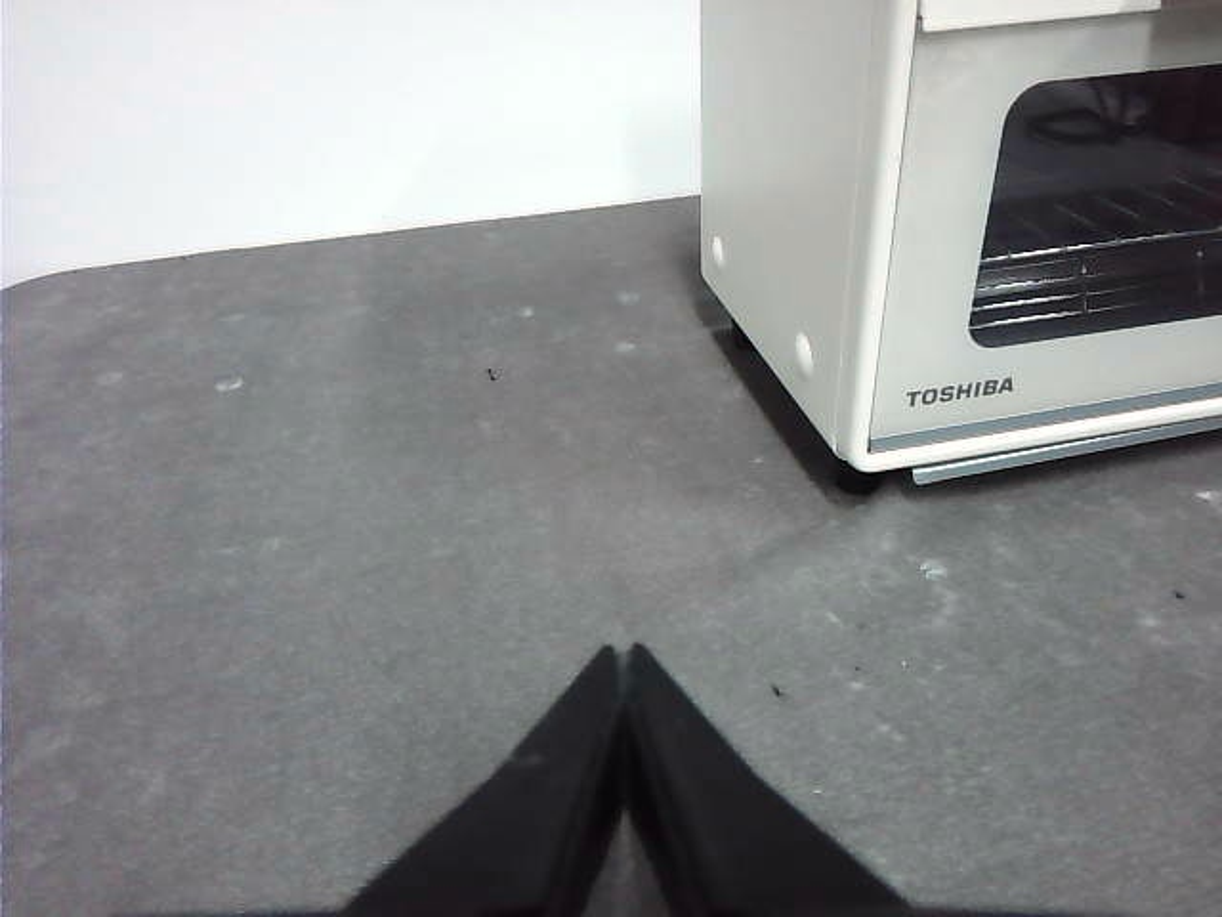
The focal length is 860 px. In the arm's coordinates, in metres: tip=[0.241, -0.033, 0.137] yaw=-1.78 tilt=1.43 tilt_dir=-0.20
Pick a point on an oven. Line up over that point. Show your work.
Oven: at (841, 228)
Going straight down, the gripper lands: below the image
Error right in the image ≈ 0.074 m
Error up in the image ≈ 0.205 m
Image right, in the arm's axes = (cos(yaw), sin(yaw)) = (cos(-1.78), sin(-1.78)) = (-0.208, -0.978)
Image up, in the arm's axes = (-sin(yaw), cos(yaw)) = (0.978, -0.208)
Move = error right * image right + error up * image up = 0.074 * (-0.208, -0.978) + 0.205 * (0.978, -0.208) = (0.185, -0.115) m
New position = tip + move = (0.241, -0.033) + (0.185, -0.115) = (0.426, -0.148) m
Distance to move = sqrt(0.185^2 + (-0.115)^2) = 0.218 m
Lined up to begin with (within 0.02 m)? 0.218 >= 0.02, so no
